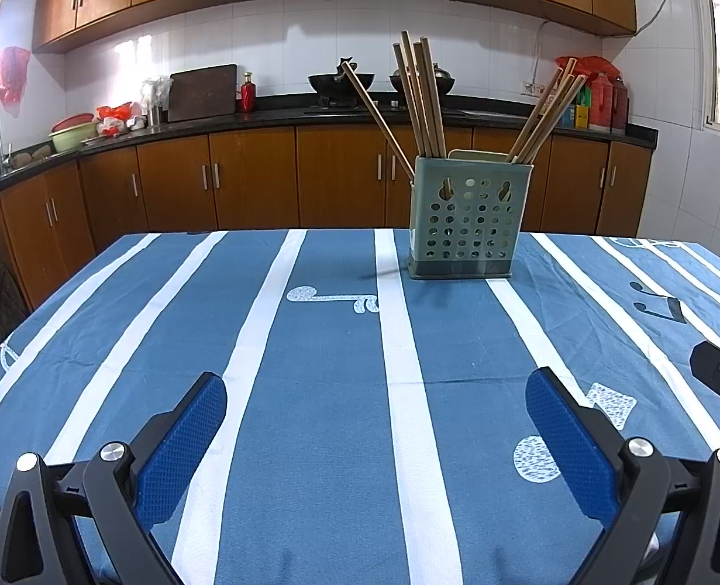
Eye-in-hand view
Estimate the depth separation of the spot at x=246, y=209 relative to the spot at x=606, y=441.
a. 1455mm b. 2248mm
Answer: a. 1455mm
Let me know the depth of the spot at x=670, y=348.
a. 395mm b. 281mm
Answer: b. 281mm
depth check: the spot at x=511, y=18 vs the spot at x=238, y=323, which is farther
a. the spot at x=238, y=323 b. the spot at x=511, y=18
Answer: b. the spot at x=511, y=18
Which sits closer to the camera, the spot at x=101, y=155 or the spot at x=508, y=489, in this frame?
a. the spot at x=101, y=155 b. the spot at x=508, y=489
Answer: b. the spot at x=508, y=489
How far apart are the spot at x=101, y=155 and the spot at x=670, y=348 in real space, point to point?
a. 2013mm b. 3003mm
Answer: a. 2013mm
